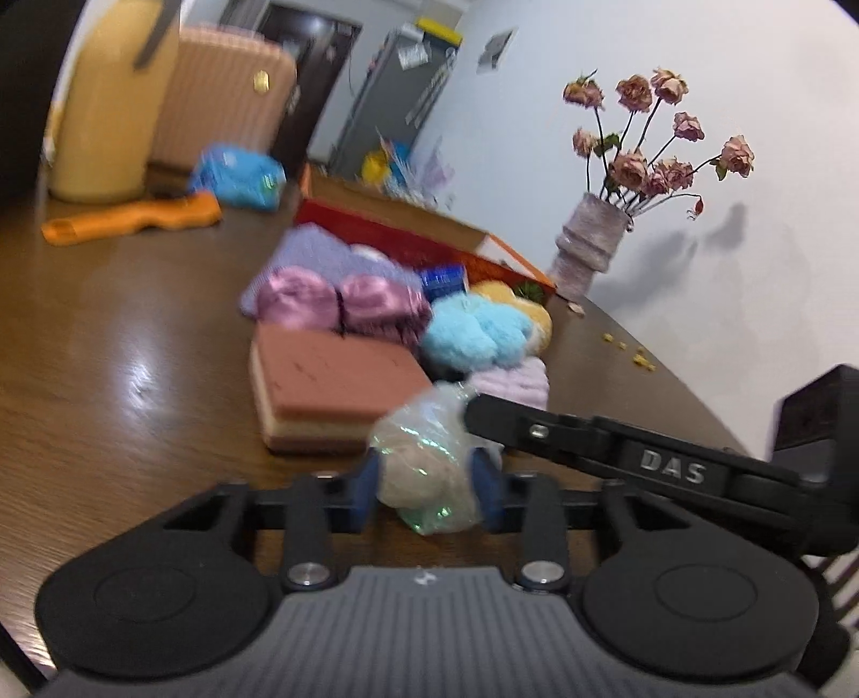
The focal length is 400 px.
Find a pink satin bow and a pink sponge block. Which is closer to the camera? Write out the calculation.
Pink satin bow: at (296, 299), depth ~ 24.2 cm
Pink sponge block: at (523, 384), depth ~ 26.9 cm
Depths: 24.2 < 26.9
Closer to the camera: pink satin bow
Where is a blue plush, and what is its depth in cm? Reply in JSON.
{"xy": [472, 333], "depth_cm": 28.5}
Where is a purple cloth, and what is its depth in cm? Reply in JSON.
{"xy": [308, 246], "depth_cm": 29.8}
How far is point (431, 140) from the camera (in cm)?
253.8
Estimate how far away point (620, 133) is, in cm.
101.1
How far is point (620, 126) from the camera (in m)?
1.014
